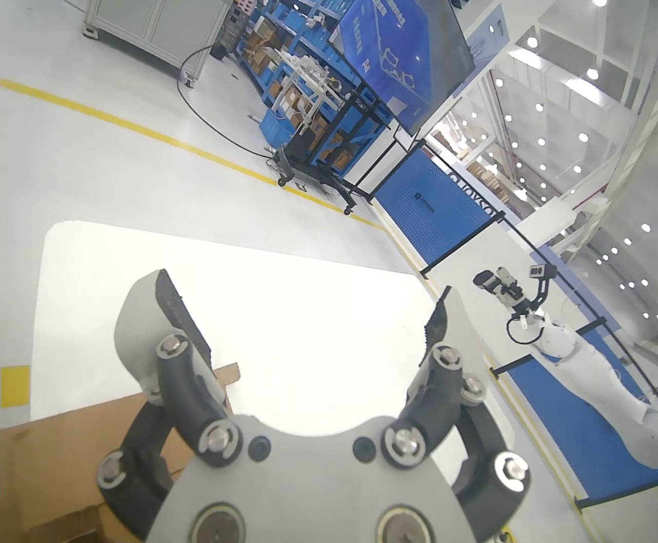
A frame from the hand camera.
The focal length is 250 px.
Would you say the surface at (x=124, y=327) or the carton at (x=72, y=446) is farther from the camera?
the carton at (x=72, y=446)
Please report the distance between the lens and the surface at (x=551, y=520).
1.59m
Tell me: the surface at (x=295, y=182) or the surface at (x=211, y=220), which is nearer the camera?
the surface at (x=211, y=220)
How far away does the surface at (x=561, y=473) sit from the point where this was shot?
2.18m
